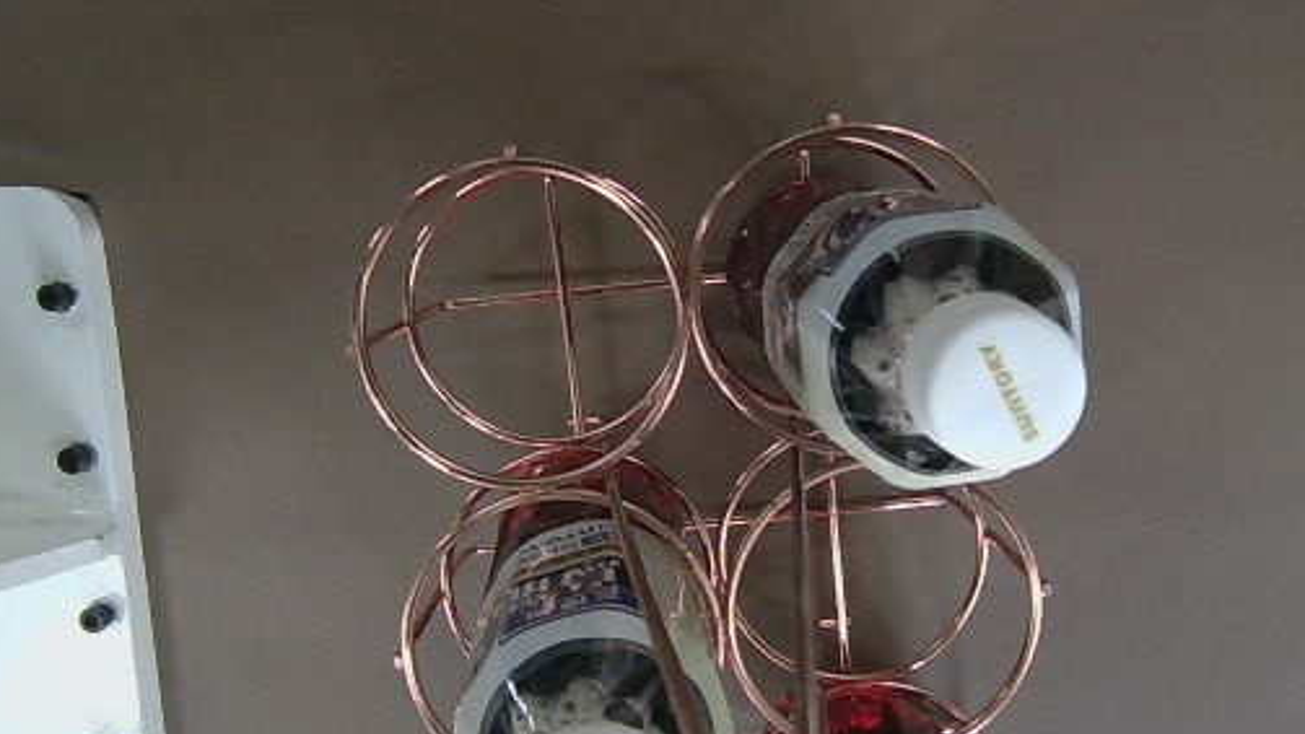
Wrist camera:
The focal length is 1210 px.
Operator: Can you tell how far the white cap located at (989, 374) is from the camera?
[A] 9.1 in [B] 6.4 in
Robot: A
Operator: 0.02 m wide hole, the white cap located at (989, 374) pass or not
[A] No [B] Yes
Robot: A
